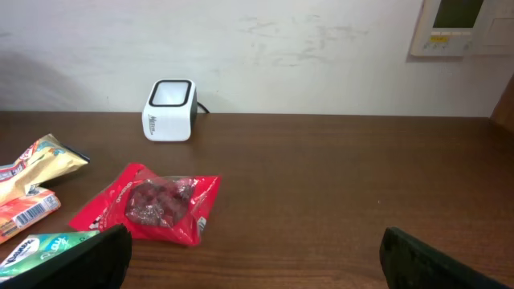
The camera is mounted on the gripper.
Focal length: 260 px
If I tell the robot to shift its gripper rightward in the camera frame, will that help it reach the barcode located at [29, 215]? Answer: no
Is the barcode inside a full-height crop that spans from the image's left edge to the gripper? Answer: yes
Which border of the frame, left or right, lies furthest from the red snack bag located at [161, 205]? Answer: right
